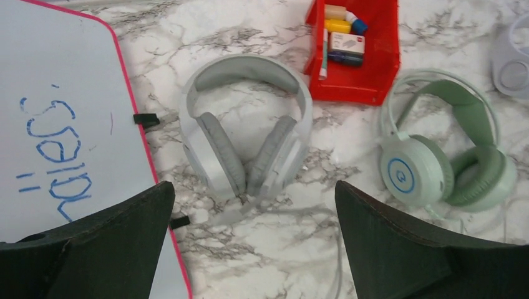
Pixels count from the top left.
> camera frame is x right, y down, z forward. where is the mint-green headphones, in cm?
19.8, 2.8, 34.3
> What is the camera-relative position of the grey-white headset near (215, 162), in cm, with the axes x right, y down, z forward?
-5.9, 1.1, 31.0
